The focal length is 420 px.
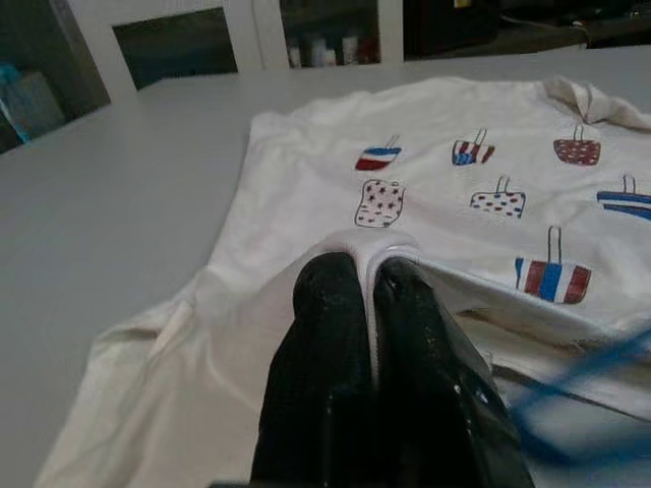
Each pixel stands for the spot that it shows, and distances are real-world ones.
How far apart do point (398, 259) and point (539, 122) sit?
391 millimetres

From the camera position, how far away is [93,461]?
0.529 ft

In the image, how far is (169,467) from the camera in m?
0.153

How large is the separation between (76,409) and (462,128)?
0.391 metres

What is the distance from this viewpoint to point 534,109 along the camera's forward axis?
433 millimetres

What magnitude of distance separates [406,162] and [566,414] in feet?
0.819

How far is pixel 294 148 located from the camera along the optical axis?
0.414 meters

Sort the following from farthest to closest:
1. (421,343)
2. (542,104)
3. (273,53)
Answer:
(273,53)
(542,104)
(421,343)

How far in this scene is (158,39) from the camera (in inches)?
37.95

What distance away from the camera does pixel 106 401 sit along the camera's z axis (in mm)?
186

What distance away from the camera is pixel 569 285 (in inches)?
8.00

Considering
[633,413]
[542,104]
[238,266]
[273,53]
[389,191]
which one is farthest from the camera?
[273,53]

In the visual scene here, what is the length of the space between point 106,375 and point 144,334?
0.031 metres

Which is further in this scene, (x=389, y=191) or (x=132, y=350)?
(x=389, y=191)

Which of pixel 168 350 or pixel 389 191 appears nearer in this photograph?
pixel 168 350

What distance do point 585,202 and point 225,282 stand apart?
0.241 metres

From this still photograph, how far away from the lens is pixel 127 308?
0.256 metres

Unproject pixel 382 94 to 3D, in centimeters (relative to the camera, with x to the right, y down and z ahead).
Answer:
(7.3, -19.5, 52.7)

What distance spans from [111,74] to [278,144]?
75.6 centimetres

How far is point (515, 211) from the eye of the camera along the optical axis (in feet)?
0.908

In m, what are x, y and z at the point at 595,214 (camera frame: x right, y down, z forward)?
(0.173, -0.020, 0.260)

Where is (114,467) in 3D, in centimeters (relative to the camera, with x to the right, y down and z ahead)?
(-8.2, 8.6, 15.8)

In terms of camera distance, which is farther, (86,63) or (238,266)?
(86,63)
